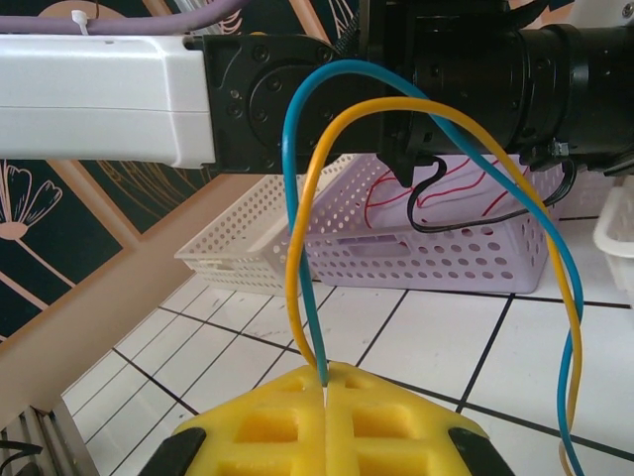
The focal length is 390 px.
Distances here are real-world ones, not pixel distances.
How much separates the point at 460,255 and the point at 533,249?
0.053 meters

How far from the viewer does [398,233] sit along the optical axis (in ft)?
1.035

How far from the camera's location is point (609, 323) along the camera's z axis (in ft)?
0.814

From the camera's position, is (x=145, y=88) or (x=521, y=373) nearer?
(x=145, y=88)

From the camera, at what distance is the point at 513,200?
401 millimetres

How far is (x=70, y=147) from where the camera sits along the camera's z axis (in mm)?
170

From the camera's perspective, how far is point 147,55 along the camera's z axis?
0.505 ft

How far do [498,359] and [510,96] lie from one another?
0.185m

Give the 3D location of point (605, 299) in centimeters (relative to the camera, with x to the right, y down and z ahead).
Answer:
(19.6, 3.9, 26.3)

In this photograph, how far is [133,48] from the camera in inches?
6.19

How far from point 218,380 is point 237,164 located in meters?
0.326

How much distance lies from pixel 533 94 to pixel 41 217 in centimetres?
76.7

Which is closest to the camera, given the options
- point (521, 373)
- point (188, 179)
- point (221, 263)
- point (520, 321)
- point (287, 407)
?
point (287, 407)

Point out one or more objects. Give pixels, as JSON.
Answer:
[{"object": "blue cable", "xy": [287, 150]}, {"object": "yellow cable", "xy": [309, 198]}]

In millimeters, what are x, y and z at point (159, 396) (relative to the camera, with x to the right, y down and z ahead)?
(-187, 184, 464)

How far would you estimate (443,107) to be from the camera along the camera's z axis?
0.102 metres

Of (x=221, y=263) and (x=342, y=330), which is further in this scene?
(x=221, y=263)

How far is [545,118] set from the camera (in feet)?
0.535
